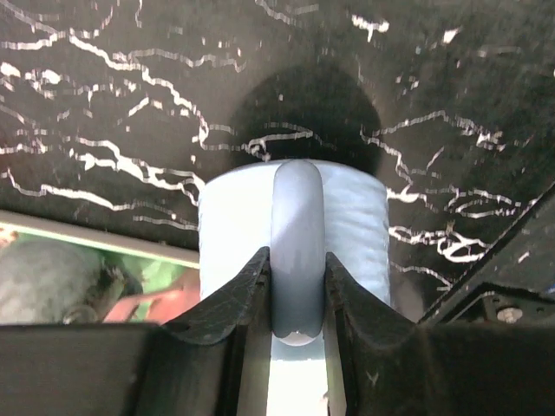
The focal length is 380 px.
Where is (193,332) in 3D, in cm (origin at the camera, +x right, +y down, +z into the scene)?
(-1.6, 2.3, 7.1)

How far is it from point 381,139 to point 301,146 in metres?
0.044

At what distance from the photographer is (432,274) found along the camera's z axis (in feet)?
0.927

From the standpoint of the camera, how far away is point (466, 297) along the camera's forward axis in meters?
0.303

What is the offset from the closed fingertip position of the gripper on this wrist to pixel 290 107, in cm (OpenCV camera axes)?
(-0.1, -7.1, 4.6)

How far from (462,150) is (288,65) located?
10.4 centimetres

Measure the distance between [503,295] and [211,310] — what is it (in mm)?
299

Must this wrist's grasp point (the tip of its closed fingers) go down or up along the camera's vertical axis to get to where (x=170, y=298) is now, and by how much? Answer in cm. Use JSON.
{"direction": "down", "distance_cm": 4.6}

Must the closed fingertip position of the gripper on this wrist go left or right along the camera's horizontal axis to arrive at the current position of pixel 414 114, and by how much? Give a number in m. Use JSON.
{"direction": "right", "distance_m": 0.062}

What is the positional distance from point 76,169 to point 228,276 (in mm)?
149

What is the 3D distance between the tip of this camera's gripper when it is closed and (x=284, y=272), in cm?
2.8

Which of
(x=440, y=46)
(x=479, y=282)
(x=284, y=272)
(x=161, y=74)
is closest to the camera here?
(x=284, y=272)

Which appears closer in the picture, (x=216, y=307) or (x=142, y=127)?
(x=216, y=307)

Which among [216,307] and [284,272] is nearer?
[216,307]

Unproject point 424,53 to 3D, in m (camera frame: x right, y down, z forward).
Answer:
(0.066, -0.069, 0.164)

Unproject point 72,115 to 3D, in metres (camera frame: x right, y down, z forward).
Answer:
(-0.115, -0.052, 0.219)

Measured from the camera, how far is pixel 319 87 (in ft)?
0.603

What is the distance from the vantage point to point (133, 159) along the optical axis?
23.7 centimetres

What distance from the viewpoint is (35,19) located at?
18.1cm

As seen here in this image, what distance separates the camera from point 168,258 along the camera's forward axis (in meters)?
0.283

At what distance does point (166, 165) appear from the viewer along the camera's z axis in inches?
9.37

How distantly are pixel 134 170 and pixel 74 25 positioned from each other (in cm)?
8.9

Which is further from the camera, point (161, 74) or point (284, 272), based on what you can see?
point (161, 74)

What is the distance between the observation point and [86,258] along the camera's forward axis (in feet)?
0.915

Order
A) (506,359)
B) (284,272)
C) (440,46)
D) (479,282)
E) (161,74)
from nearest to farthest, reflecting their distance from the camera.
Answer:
(506,359)
(284,272)
(440,46)
(161,74)
(479,282)

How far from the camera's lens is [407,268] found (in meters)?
0.281

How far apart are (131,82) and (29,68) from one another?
53 mm
